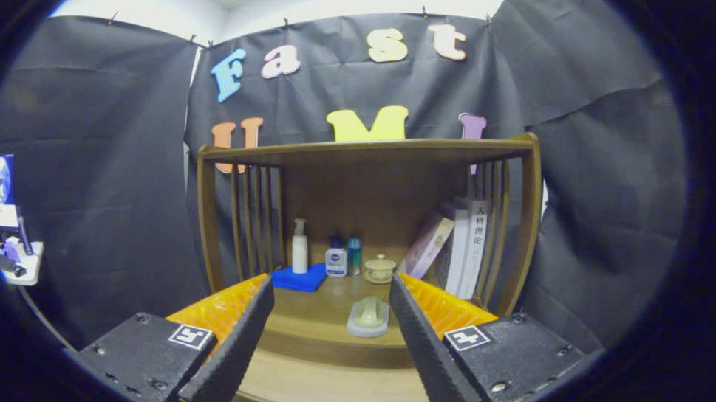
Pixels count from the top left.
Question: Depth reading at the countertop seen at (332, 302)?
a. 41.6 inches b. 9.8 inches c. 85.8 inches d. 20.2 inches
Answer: d

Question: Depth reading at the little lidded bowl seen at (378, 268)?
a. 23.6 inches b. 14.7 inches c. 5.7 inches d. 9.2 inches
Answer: a

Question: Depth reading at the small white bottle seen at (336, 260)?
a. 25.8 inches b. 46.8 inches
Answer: a

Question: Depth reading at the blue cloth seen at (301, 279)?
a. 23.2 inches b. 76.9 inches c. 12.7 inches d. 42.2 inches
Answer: a

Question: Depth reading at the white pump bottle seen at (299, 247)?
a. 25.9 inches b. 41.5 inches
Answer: a

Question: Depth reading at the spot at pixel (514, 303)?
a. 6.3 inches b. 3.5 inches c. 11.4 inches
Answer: c

